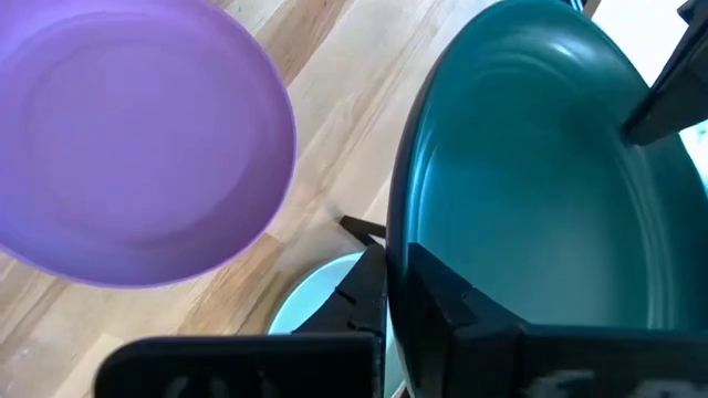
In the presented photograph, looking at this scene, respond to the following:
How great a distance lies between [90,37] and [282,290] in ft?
0.76

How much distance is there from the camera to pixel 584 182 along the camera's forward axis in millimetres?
169

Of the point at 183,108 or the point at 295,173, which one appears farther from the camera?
the point at 295,173

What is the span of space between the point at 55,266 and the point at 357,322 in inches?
9.61

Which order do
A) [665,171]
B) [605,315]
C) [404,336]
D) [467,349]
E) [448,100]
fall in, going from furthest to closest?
[665,171] → [605,315] → [448,100] → [404,336] → [467,349]

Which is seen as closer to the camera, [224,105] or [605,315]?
[605,315]

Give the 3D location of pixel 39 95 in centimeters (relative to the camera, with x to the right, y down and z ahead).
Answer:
(-19.4, -6.3, 21.4)

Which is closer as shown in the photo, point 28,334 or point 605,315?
point 605,315

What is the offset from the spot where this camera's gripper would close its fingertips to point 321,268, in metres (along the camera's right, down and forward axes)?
(-0.047, 0.044, 0.220)

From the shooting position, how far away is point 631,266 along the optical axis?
17.0 cm

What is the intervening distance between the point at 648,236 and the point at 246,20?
0.969 ft

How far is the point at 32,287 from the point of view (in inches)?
8.85

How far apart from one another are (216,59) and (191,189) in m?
0.10

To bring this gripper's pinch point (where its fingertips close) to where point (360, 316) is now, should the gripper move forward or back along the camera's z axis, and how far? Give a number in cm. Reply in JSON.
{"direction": "back", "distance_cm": 4.5}

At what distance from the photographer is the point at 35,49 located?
0.691 ft

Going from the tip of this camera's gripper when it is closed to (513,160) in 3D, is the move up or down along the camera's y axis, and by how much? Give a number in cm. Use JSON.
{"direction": "up", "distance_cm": 3.5}

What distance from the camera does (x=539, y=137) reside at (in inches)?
6.17

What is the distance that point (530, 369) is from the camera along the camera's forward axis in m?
0.04

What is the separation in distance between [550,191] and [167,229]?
0.25m

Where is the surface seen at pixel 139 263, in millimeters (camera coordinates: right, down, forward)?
(-153, 44, 246)

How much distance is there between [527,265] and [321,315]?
0.11m

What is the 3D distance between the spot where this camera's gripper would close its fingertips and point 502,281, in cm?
5.4

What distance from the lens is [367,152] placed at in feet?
1.16

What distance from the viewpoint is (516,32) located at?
14.3cm

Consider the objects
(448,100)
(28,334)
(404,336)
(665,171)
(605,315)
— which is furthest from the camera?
(28,334)

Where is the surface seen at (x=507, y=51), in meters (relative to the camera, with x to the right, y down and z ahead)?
(0.059, -0.060, 0.144)

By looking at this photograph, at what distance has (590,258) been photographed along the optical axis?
0.16m
